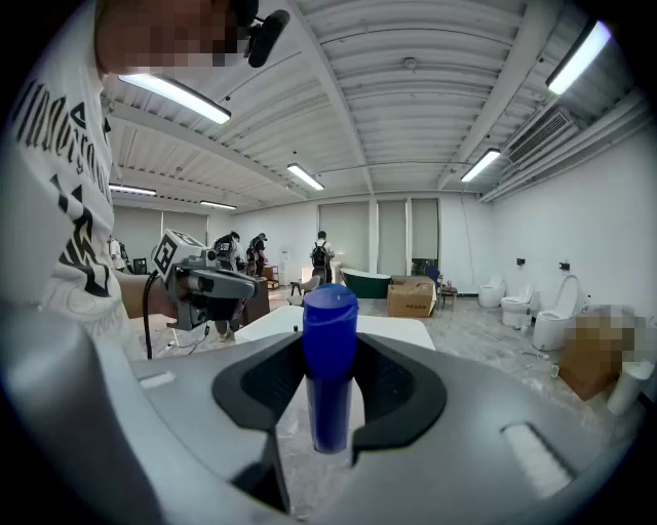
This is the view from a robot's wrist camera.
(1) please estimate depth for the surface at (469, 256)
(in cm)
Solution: Looks like 324.1 cm.
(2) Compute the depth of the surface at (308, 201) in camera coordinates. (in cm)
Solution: About 484.1 cm from the camera.
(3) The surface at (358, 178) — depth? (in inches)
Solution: Somewhere near 141.2 in.
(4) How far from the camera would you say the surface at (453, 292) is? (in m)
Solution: 2.596 m.
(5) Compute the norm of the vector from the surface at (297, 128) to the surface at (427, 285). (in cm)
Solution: 324.1 cm
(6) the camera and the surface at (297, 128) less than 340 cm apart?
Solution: yes
